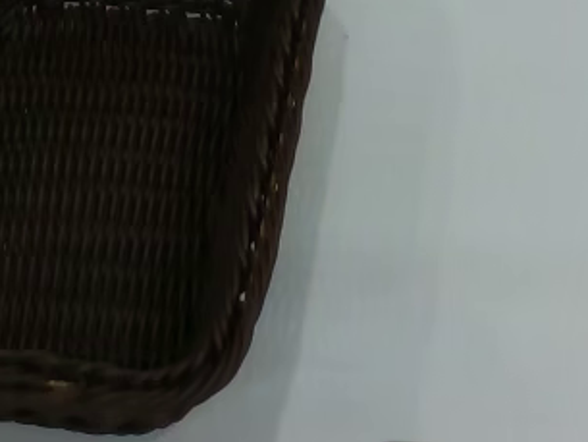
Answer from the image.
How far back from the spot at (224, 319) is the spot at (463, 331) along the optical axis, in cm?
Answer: 8.3
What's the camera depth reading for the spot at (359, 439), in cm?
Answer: 49.8
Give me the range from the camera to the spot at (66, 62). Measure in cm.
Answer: 62.6
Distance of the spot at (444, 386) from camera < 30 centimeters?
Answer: No
